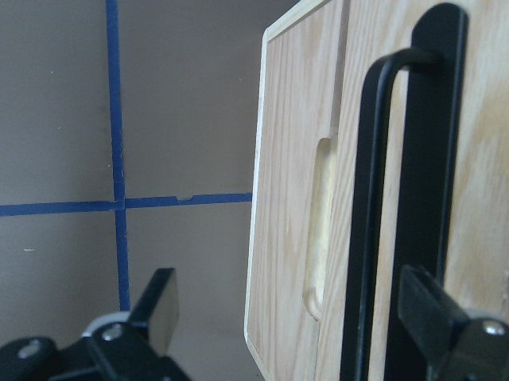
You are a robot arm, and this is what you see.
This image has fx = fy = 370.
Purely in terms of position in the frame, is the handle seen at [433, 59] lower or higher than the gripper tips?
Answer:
higher
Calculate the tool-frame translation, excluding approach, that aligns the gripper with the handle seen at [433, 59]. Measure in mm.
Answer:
right: 60 millimeters, then up: 91 millimeters
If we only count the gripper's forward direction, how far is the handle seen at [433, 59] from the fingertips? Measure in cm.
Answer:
approximately 1.5 centimeters
